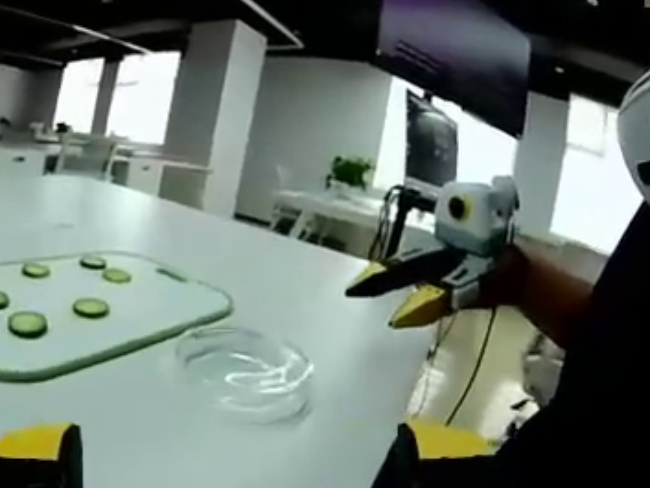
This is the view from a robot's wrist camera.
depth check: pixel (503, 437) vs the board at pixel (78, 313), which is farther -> pixel (503, 437)
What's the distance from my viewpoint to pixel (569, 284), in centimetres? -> 36.0 centimetres
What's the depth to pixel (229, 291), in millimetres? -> 457 millimetres
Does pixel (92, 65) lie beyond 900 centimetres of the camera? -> nope
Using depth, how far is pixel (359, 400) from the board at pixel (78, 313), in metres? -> 0.242 metres
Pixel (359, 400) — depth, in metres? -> 0.291 metres
